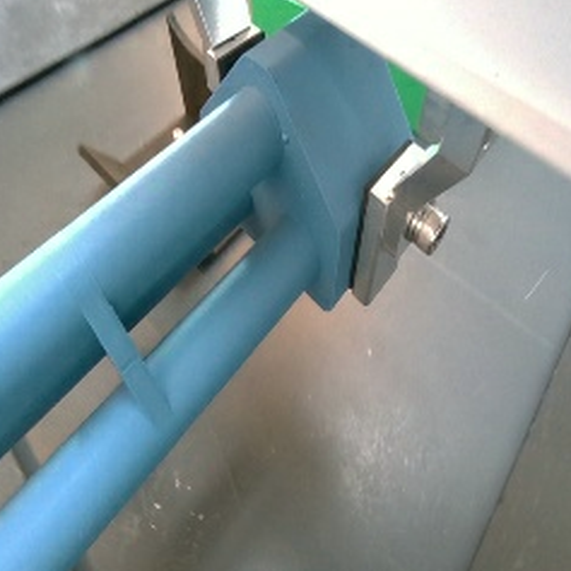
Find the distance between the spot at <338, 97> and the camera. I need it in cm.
11.4 centimetres
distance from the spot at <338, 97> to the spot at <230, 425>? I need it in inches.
6.1 inches
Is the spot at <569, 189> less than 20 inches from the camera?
Yes
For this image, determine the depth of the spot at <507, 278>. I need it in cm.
25.8 centimetres
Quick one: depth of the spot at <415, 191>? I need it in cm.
10.3 centimetres
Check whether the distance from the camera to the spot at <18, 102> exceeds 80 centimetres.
No
